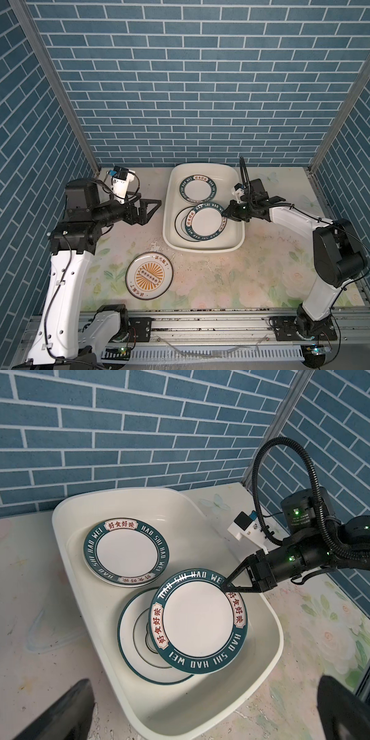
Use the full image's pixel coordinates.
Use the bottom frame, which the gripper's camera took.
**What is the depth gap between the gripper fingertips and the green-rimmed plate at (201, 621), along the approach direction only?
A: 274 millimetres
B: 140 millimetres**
A

